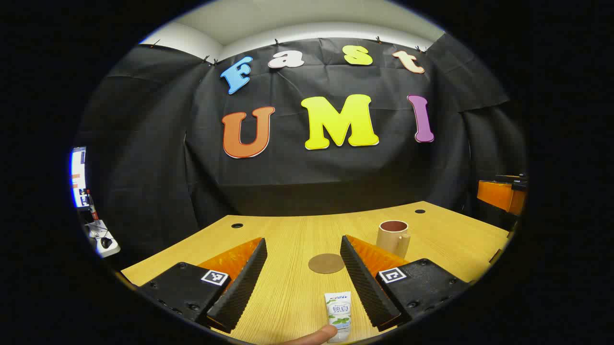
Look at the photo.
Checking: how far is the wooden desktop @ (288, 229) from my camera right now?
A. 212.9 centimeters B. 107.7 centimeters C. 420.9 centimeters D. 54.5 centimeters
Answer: D
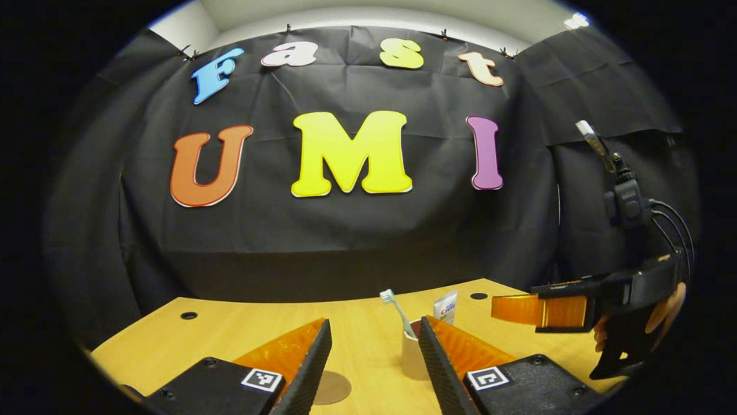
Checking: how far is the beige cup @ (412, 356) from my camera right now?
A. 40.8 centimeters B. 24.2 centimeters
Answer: B
